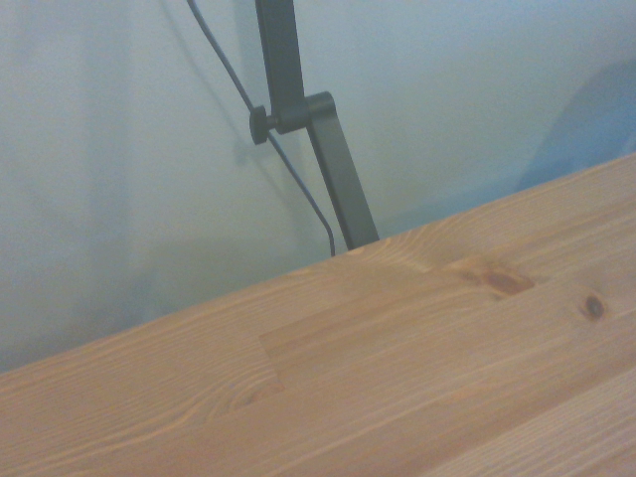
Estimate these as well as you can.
Can you see the table? -> Yep
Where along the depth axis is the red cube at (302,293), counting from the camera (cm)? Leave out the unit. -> Not in the image
How far is the spot at (132,289) located from the spot at (547,397) (cm)? Leave out the unit. -> 55
